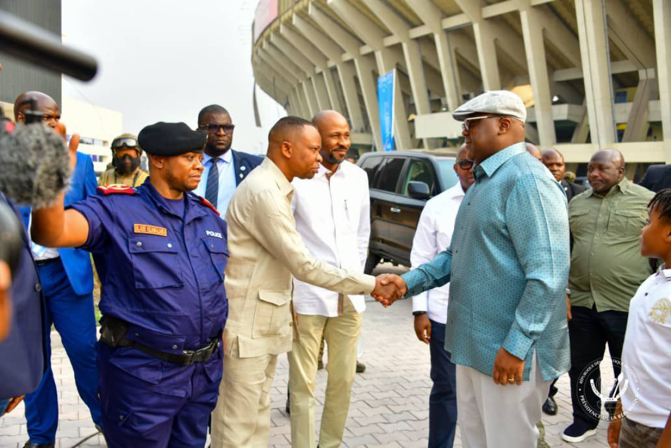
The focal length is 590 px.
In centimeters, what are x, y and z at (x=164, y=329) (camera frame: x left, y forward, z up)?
(70, 245, -43)

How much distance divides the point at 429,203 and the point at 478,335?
1561mm

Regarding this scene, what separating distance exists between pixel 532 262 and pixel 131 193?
173 cm

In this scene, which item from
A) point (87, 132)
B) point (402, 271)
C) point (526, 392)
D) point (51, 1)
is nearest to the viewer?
point (526, 392)

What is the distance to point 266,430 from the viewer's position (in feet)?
11.0

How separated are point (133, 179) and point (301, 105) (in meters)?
50.3

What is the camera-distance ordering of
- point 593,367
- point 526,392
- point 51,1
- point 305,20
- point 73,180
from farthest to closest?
point 305,20 → point 51,1 → point 593,367 → point 73,180 → point 526,392

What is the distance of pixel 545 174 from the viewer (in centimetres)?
259

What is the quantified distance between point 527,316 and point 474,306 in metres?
0.29

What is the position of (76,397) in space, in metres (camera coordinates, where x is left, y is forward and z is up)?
(2.15, 4.92, -1.44)

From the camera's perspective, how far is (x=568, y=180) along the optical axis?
858cm

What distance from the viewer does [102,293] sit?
2.51 m

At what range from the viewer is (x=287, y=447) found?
4121 millimetres

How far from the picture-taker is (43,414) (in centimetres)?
371

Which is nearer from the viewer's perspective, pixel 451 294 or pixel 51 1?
pixel 451 294

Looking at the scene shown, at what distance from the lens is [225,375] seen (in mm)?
3129

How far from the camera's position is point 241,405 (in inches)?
122

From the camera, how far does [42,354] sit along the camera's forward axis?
2.01 metres

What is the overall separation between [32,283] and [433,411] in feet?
8.63

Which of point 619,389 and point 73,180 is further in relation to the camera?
point 73,180

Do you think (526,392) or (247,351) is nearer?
(526,392)

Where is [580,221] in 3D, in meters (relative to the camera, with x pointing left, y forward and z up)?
(-1.85, 4.48, 0.02)

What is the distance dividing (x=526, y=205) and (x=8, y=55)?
7.06ft
